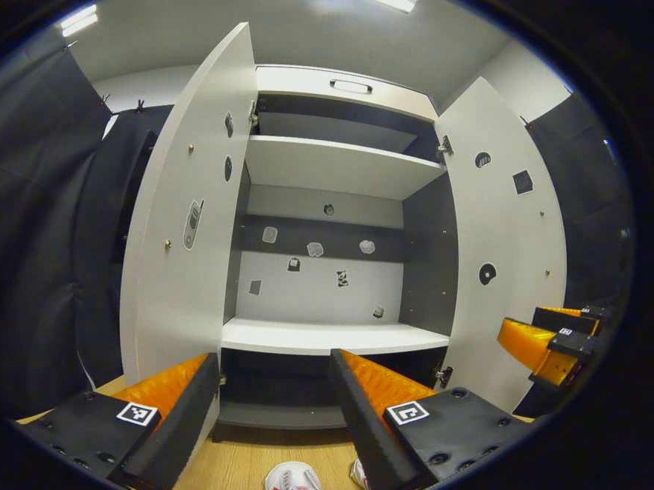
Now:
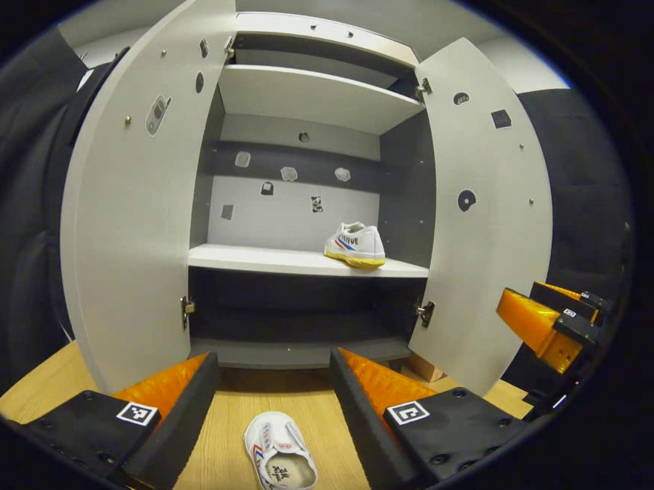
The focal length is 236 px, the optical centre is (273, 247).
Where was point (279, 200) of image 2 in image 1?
[306, 276]
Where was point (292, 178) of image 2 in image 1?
[318, 254]
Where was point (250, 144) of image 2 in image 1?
[277, 219]
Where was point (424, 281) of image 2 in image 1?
[445, 349]
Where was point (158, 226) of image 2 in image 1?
[198, 327]
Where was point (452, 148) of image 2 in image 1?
[474, 218]
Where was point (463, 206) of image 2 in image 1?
[484, 279]
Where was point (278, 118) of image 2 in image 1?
[303, 190]
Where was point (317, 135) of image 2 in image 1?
[341, 206]
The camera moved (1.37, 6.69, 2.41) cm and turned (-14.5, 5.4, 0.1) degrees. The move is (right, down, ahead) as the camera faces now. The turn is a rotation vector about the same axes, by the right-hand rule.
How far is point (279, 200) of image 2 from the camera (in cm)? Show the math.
In image 1: (306, 276)
Lens distortion: too large to triangulate
Depth: about 65.3 cm
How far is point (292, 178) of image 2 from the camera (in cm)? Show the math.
In image 1: (318, 254)
Lens distortion: too large to triangulate
Depth: about 64.3 cm
